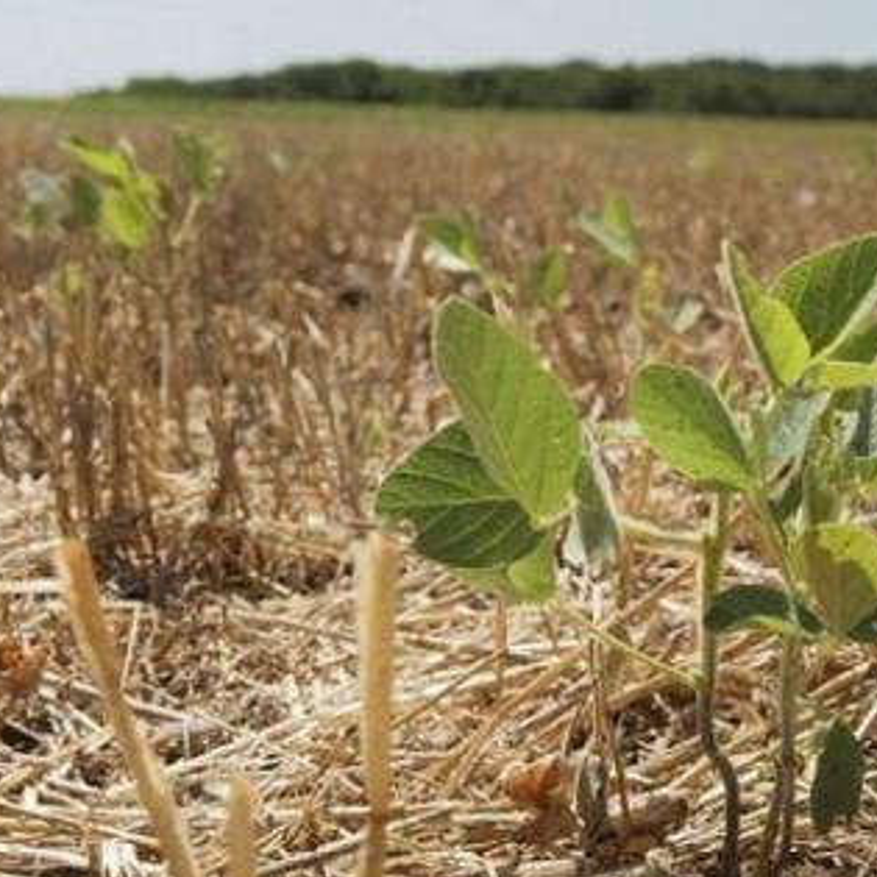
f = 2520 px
Depth to the green leaf at (510, 410), please. Measure in centimeters. Roughly is fine. Reply in plain English.
=> It's roughly 59 centimeters from the lens.
Okay, and how long is the green leaf at (510, 410) (centimeters)? Roughly is fine. Reply in plain English.
=> Around 6 centimeters, longest side.
Estimate the camera's range to the plant stem at (708, 705). Measure in centimeters. Roughly is fine. Reply in plain English.
=> 66 centimeters.
What's the z-distance of the small green sprout at (744, 471) from the camera (centimeters)? Roughly is fine. Reply in plain English.
=> Looks like 61 centimeters.
